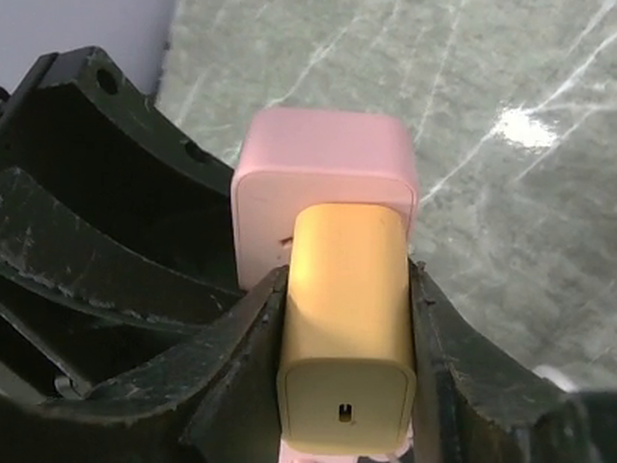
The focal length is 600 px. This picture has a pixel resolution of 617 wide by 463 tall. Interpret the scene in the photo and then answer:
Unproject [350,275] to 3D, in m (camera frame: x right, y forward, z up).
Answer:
(0.009, 0.125, -0.009)

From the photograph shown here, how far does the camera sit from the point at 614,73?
272 millimetres

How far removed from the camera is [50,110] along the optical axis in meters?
0.162

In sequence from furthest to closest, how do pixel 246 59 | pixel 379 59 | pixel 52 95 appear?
pixel 246 59, pixel 379 59, pixel 52 95

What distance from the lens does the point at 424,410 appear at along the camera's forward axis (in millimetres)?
112

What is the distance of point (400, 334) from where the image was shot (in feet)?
0.383

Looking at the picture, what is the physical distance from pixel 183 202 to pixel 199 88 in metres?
0.382

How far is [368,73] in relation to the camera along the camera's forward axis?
38.9cm

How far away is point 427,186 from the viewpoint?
368 mm

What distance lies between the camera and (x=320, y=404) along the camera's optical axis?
123 mm

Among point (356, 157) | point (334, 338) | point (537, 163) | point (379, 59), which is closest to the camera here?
point (334, 338)

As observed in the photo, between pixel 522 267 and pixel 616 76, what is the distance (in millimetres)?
115

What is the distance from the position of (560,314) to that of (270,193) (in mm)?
237

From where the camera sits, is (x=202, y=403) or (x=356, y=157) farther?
(x=356, y=157)

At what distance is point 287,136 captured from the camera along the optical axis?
141 millimetres

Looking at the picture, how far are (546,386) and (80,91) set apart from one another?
135 millimetres

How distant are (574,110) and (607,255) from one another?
77 millimetres

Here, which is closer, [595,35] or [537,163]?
[595,35]

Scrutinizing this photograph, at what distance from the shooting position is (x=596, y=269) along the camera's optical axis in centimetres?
29.5

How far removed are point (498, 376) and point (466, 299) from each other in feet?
0.948

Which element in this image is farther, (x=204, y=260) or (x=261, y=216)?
(x=204, y=260)

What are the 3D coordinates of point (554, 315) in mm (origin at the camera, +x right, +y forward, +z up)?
(136, 317, -47)

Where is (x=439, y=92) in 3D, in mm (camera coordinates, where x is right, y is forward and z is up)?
(80, 351, 84)
